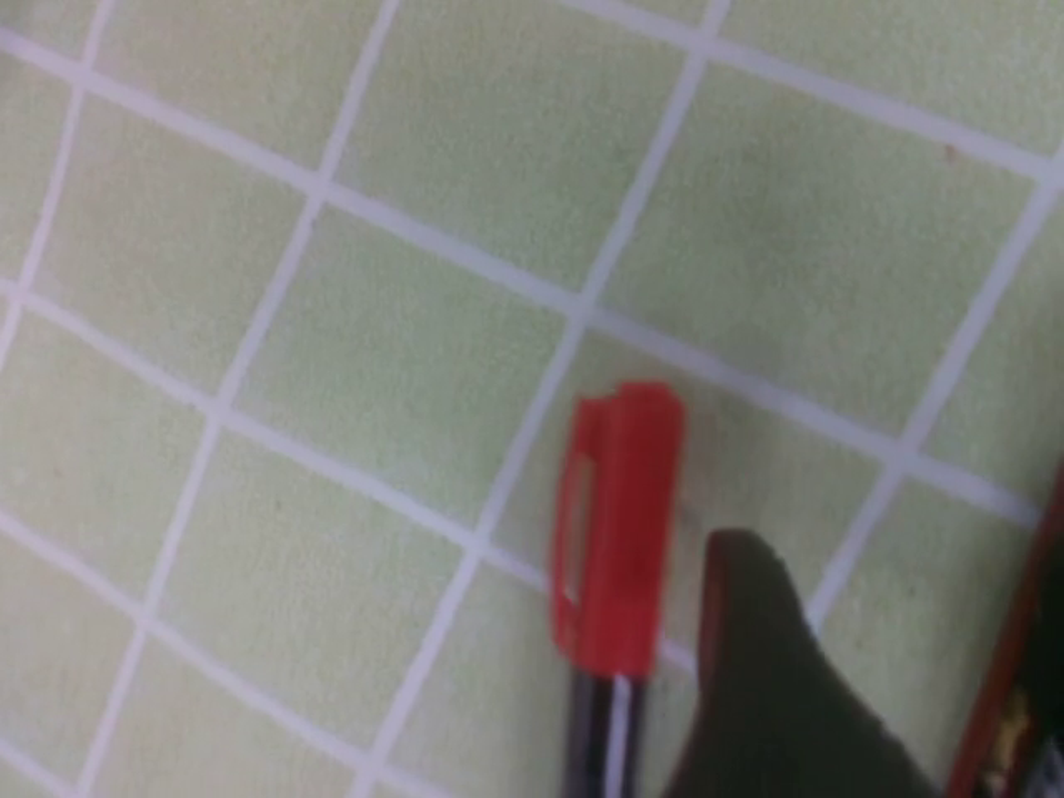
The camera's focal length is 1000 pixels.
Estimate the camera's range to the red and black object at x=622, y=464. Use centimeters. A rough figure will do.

About 14 cm from the camera.

